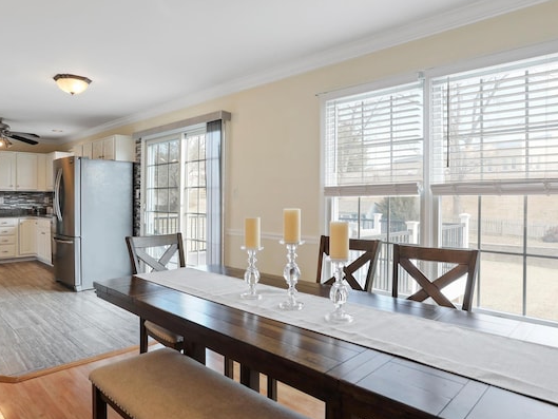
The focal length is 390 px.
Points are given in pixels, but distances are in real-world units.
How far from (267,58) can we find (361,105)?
930 millimetres

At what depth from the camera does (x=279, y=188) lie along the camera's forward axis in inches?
141

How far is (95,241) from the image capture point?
17.0 feet

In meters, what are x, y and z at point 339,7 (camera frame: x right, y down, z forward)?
(0.38, -1.28, 2.44)

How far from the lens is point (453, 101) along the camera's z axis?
258 cm

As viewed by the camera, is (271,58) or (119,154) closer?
(271,58)

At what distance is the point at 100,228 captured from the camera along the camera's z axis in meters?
5.25

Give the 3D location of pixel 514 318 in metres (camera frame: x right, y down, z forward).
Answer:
(1.38, 0.64, 2.40)

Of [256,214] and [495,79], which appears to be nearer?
[495,79]

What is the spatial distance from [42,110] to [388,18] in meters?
4.74

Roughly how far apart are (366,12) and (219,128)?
203 centimetres

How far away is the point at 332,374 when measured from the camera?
3.56ft

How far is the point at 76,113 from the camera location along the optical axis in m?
5.37

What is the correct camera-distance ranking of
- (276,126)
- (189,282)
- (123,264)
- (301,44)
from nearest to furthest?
(189,282)
(301,44)
(276,126)
(123,264)

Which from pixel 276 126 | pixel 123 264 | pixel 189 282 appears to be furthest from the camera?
pixel 123 264

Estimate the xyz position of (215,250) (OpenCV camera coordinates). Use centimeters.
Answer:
(-68, 44, 414)

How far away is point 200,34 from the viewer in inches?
111

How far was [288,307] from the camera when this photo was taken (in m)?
1.67

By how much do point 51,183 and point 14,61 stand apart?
5.00 meters

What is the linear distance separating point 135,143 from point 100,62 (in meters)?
2.37

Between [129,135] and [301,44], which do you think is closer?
[301,44]

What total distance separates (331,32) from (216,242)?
2358mm

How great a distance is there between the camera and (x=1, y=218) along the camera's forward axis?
6.80 m
